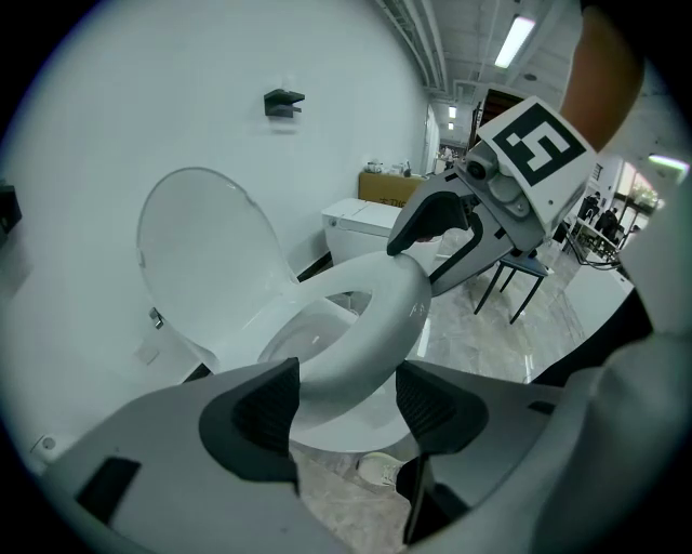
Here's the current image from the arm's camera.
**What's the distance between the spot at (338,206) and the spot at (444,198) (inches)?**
36

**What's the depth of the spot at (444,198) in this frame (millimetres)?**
147

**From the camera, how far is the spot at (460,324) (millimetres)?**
901

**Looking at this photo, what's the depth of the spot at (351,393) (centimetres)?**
9

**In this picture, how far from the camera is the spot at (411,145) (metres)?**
2.38

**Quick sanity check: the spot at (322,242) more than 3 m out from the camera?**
no

